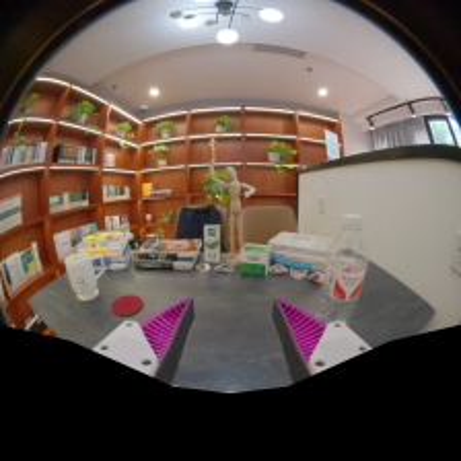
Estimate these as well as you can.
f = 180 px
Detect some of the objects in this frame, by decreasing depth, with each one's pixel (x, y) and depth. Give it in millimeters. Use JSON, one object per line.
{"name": "potted green plant", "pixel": [167, 217], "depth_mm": 2576}
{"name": "wooden bookshelf", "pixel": [145, 169], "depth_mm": 2385}
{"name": "potted green plant", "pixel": [213, 190], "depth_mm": 2355}
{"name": "potted green plant", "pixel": [161, 151], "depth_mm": 2315}
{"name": "potted green plant", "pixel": [278, 153], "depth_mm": 2211}
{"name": "potted green plant", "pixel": [163, 128], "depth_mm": 2173}
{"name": "potted green plant", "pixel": [223, 124], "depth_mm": 2171}
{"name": "potted green plant", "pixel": [122, 128], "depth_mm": 1817}
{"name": "brown chair", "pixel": [223, 210], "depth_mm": 1233}
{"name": "brown chair", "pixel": [260, 223], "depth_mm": 1222}
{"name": "green and white box", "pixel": [210, 231], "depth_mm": 603}
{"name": "green and white box", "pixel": [254, 256], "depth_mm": 517}
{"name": "red round coaster", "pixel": [126, 305], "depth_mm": 350}
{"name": "clear plastic bottle", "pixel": [346, 262], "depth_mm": 201}

